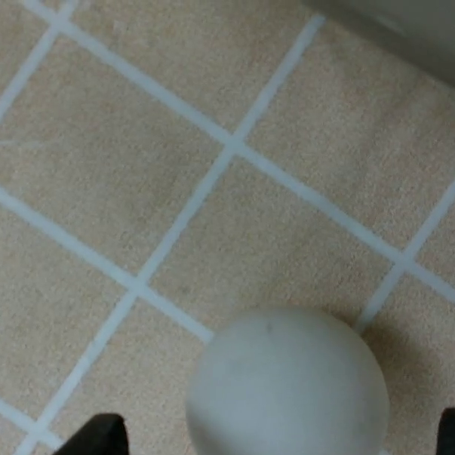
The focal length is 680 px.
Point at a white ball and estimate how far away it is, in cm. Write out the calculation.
Location: (287, 404)
Edge pixels: (192, 379), (382, 439)
Apparent span = sqrt((382 - 192)^2 + (439 - 379)^2) = 199 px
True span ≈ 3.7 cm
Depth = focal length * true span / apparent span = 680 * 3.7 / 199 = 12.6 cm
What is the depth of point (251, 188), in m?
0.154
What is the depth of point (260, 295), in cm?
15.5
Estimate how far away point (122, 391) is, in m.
0.155
